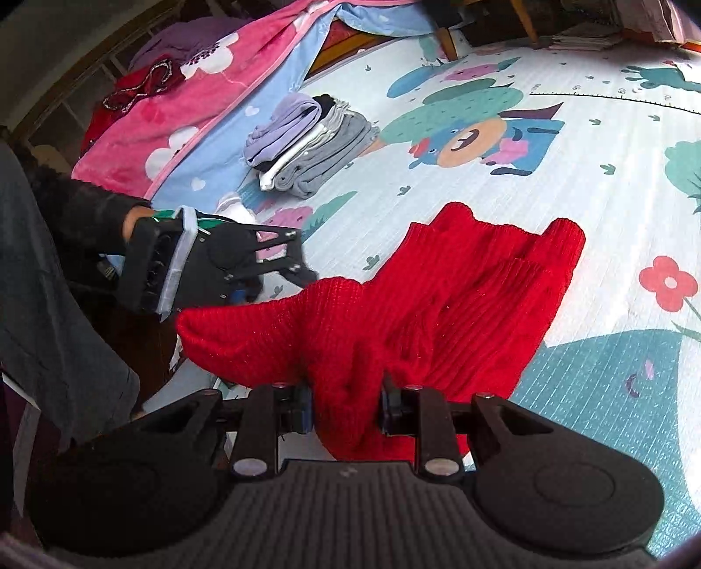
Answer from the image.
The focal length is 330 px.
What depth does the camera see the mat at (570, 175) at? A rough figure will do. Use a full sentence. From the lens, the mat at (570, 175) is about 303 millimeters away.
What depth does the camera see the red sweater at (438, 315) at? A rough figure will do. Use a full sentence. From the lens, the red sweater at (438, 315) is about 238 millimeters away.
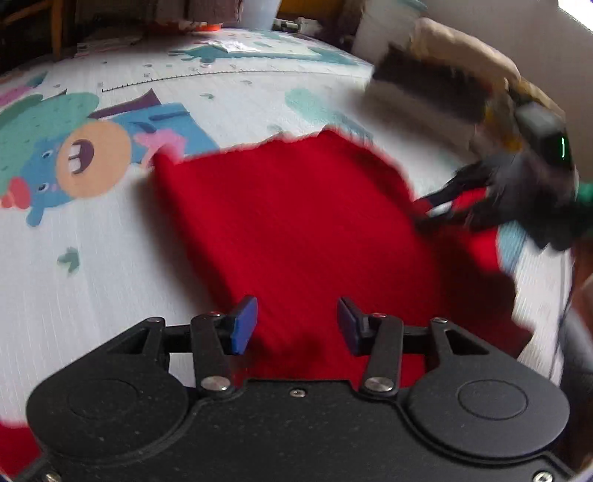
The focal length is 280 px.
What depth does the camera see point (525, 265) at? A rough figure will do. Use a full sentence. From the lens, point (525, 265) is about 348 millimeters away.
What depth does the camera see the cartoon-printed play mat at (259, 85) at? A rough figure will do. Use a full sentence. From the lens, the cartoon-printed play mat at (259, 85) is about 497 millimeters away.
